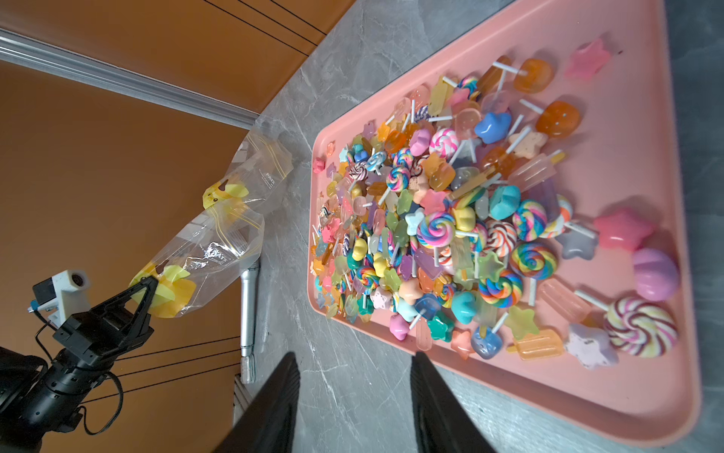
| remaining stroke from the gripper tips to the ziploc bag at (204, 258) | 277 millimetres |
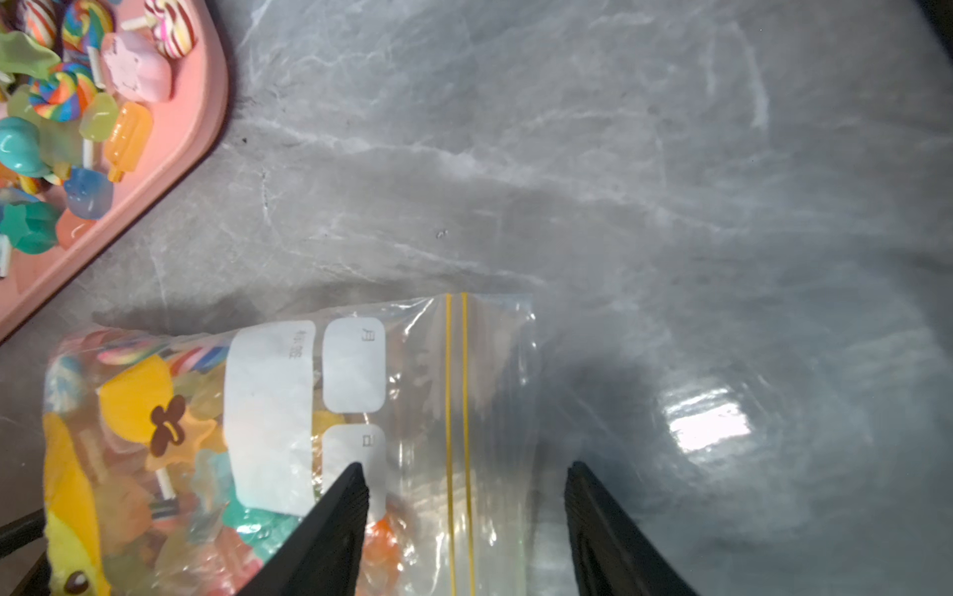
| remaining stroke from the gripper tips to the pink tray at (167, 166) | 79 millimetres |
